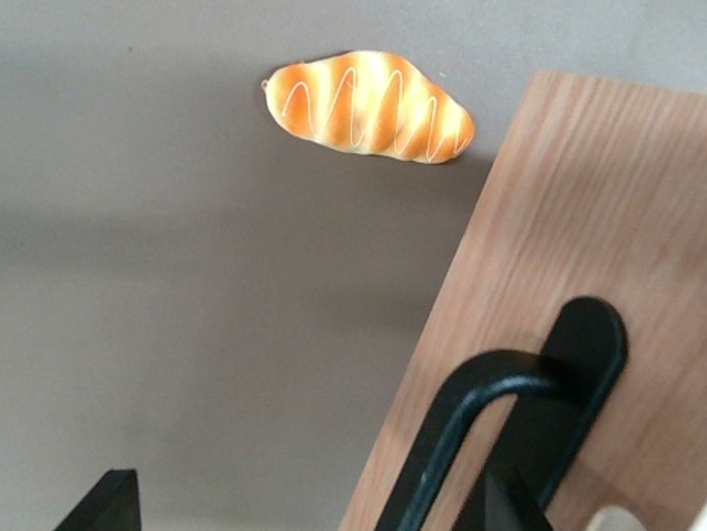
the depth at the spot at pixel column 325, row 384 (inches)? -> Approximately 17.9 inches.
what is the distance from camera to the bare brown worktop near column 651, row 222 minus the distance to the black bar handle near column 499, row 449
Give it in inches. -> Approximately -1.0 inches.
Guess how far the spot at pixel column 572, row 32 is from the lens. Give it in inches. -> Approximately 15.4 inches.
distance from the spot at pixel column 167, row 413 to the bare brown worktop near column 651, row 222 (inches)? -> Approximately 15.0 inches.
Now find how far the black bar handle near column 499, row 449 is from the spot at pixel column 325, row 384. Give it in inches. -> Approximately 11.4 inches.
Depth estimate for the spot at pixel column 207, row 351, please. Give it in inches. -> Approximately 16.8 inches.
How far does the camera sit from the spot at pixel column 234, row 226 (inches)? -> Approximately 15.6 inches.
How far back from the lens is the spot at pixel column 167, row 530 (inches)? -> Approximately 18.9 inches.
